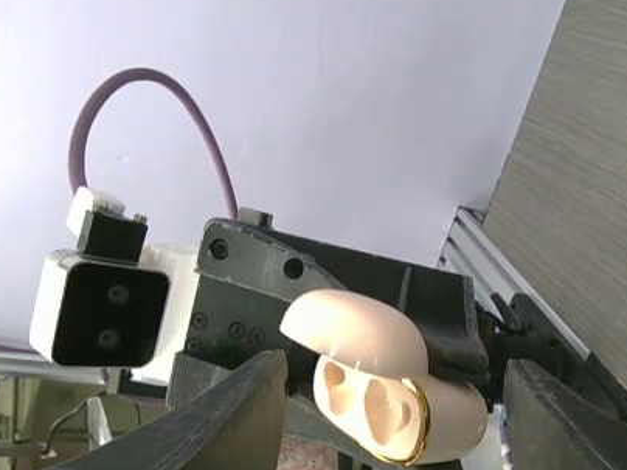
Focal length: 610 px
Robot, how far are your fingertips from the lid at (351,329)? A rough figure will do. 16 mm.
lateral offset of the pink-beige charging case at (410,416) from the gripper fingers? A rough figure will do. Right: 4 mm.
